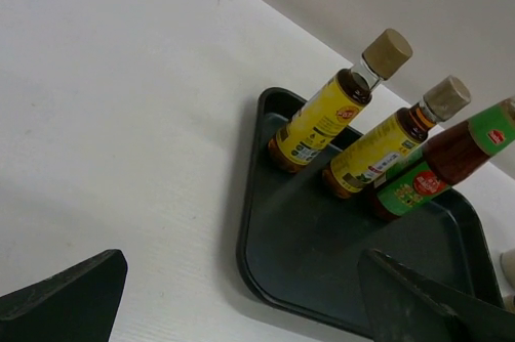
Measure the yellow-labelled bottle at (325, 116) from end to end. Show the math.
Actual size ≈ 15.2 cm
Opposite edges: (276, 164), (404, 39)
Size in the image = √((404 − 276)² + (164 − 39)²) = 179 px
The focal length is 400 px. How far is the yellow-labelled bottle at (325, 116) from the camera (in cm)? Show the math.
Distance from the camera = focal length × actual size ÷ size in the image = 400 × 15.2 ÷ 179 = 34.0 cm
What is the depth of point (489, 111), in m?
0.347
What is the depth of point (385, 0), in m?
0.544
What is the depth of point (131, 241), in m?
0.276
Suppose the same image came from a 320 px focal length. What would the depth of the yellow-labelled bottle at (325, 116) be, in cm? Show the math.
Distance from the camera = focal length × actual size ÷ size in the image = 320 × 15.2 ÷ 179 = 27.2 cm
